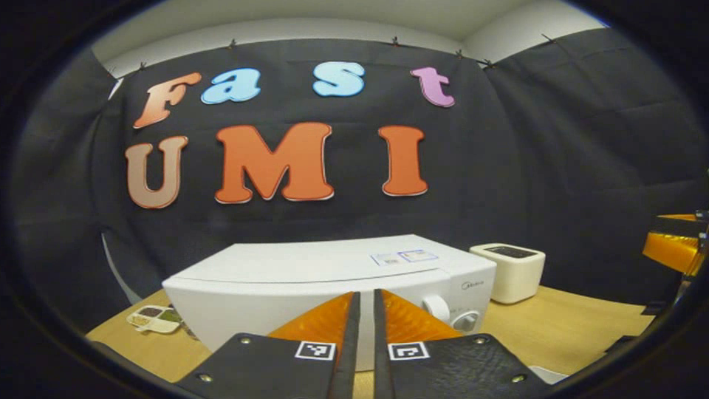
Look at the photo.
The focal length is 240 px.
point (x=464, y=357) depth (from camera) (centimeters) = 6.0
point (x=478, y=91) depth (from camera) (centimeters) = 80.3
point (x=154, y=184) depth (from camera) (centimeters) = 62.4
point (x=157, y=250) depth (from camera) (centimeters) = 64.4
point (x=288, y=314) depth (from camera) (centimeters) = 19.9
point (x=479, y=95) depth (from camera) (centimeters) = 80.1
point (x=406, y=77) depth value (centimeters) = 75.0
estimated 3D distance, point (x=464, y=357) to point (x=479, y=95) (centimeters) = 104.8
